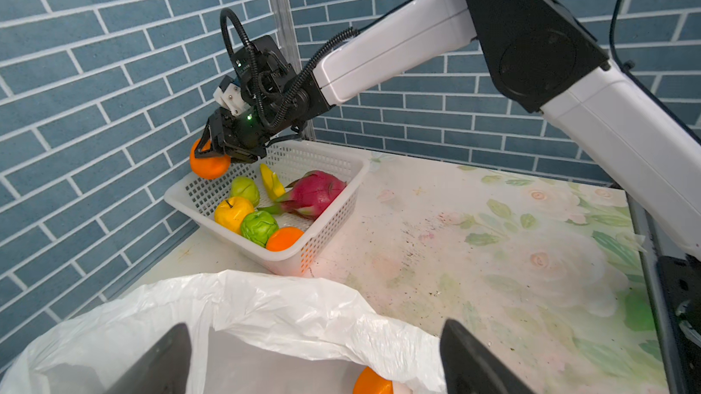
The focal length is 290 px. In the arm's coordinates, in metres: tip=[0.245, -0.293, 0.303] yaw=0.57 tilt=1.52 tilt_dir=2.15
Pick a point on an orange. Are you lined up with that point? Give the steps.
Orange: pixel (209, 164)
Going straight down, the gripper lands: below the picture
Gap right in the picture ≈ -0.195 m
Gap up in the picture ≈ 0.374 m
Picture right, in the arm's axes = (cos(yaw), sin(yaw)) = (cos(0.57), sin(0.57)) = (0.842, 0.540)
Picture up, in the arm's axes = (-sin(yaw), cos(yaw)) = (-0.540, 0.842)
Move = gap right · picture right + gap up · picture up = -0.195 · (0.842, 0.540) + 0.374 · (-0.540, 0.842) = (-0.366, 0.210) m
New position = tip + move = (0.245, -0.293) + (-0.366, 0.210) = (-0.121, -0.083) m
Distance to move = √((-0.366)² + 0.210²) = 0.422 m
Lined up (within 0.02 m)? 0.422 ≥ 0.02, so no
